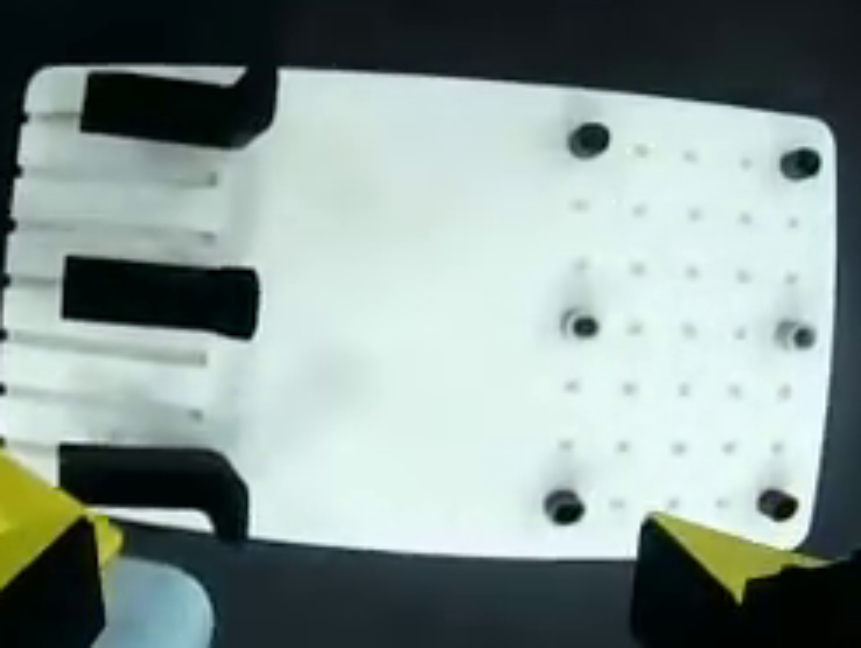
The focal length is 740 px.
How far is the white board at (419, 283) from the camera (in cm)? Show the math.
Actual size ≈ 15.8 cm
Edge pixels: (402, 552), (433, 80)
Size in the image = √((433 - 402)² + (552 - 80)²) = 473 px
Distance = focal length · actual size / size in the image = 740 · 15.8 / 473 = 24.7 cm
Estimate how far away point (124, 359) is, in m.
0.238
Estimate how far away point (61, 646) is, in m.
0.091
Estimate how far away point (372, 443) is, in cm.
23.6
